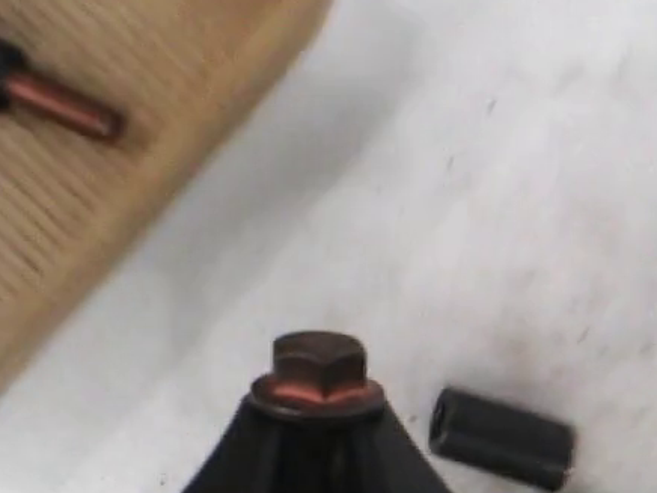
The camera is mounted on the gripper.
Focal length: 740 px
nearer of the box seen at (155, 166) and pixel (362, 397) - Pixel (362, 397)
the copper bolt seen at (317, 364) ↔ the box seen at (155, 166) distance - 3.9 in
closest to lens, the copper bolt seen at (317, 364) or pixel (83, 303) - The copper bolt seen at (317, 364)
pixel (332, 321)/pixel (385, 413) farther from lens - Pixel (332, 321)
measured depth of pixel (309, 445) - 3.8 in
